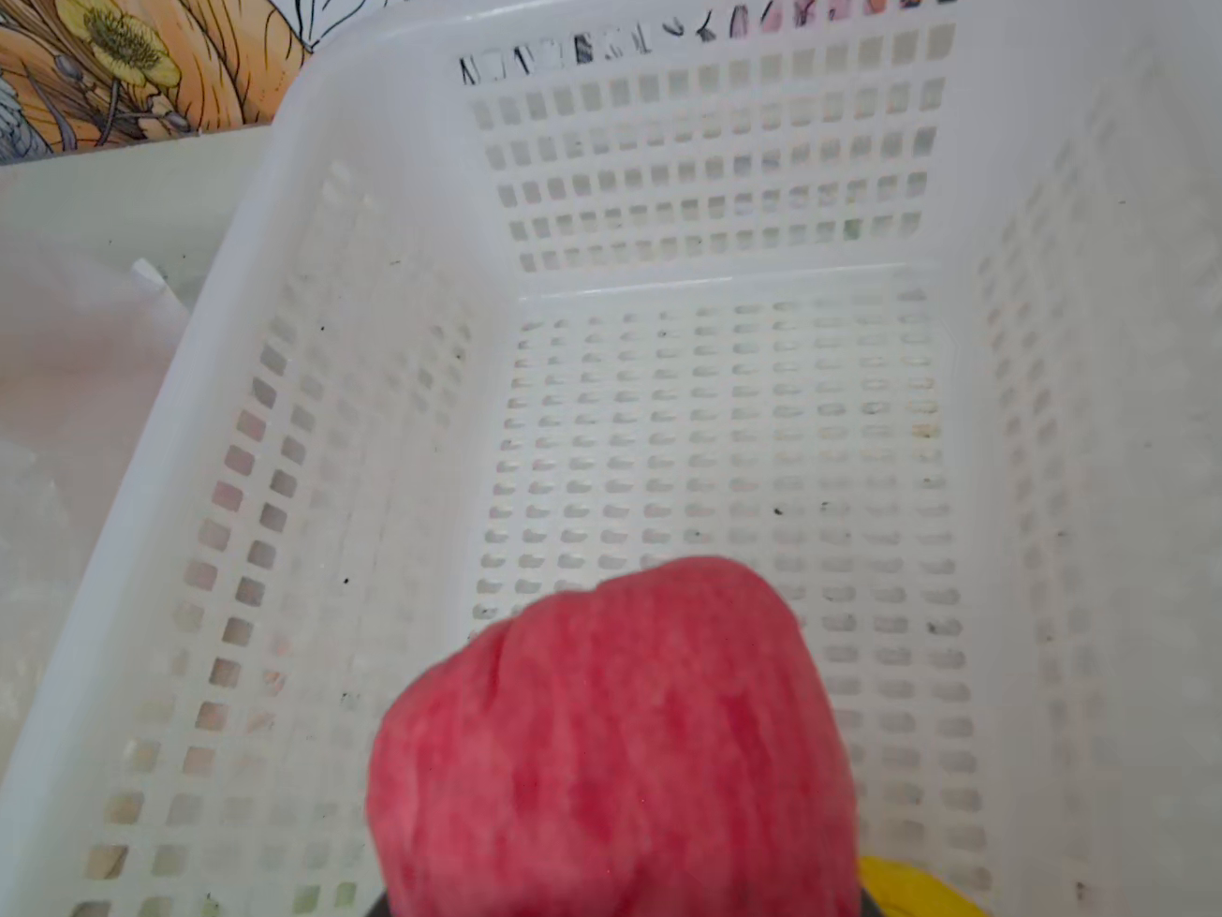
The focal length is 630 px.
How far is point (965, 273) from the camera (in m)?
0.235
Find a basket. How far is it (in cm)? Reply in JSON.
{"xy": [715, 150], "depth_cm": 23.1}
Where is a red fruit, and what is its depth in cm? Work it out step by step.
Position in the image: (611, 804)
Edge pixels: (366, 804), (855, 804)
Span in pixels = 855 - 366 = 489 px
True span: about 5.6 cm
Depth = focal length * true span / span in pixels = 630 * 5.6 / 489 = 7.2 cm
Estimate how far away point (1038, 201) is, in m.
0.199
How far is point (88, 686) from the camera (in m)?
0.146
